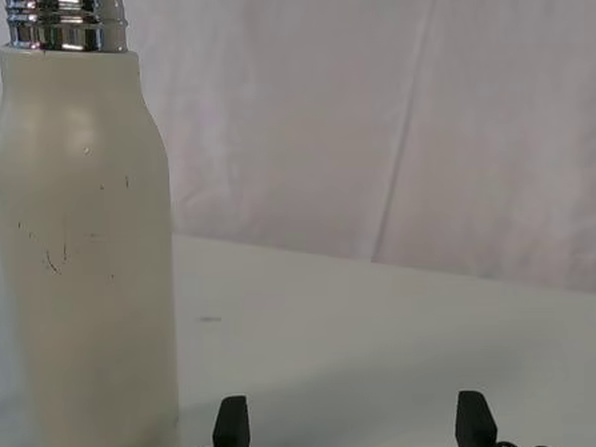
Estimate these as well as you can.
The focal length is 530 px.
Input: Out of the spot at pixel (283,283) and the spot at pixel (24,358), which is closer in?
Output: spot at pixel (24,358)
Input: between the spot at pixel (578,383) and the spot at pixel (418,14) which is further from camera
Output: spot at pixel (418,14)
Input: How far does the spot at pixel (252,152) lie from the point of view of this shot (millimeters)? A rough figure will do. Digits only.
Output: 597
